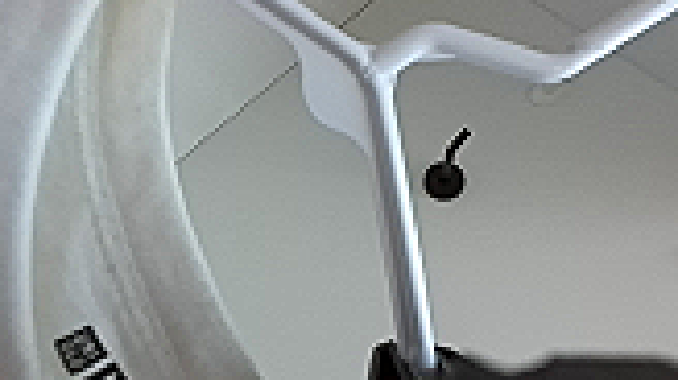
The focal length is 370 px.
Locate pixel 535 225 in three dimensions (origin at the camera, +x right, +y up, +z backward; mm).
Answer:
(204, -37, -383)

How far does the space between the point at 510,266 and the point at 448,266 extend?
0.200 ft

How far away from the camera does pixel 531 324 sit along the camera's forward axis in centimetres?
35.4

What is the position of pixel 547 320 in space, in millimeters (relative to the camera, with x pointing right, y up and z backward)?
(202, -126, -354)

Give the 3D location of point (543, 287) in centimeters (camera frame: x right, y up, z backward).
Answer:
(20.3, -9.6, -36.3)

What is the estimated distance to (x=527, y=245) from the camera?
377 millimetres

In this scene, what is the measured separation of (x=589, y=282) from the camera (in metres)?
0.36

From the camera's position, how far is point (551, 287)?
1.190 feet

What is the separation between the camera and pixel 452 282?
14.76 inches

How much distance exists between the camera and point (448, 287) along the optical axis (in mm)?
374

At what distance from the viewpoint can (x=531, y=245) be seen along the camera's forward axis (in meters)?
0.38

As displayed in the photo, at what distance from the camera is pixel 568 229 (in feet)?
1.24

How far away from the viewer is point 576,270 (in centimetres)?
36.4
